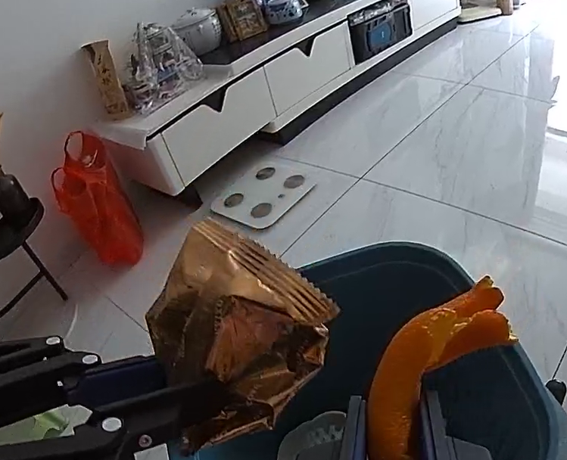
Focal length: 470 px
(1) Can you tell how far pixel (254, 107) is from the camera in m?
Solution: approximately 1.64 m
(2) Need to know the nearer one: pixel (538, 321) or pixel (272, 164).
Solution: pixel (538, 321)
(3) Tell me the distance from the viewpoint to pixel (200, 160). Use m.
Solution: approximately 1.55 m
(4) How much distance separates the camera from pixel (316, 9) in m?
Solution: approximately 1.80 m
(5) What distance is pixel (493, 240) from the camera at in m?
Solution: approximately 1.17 m
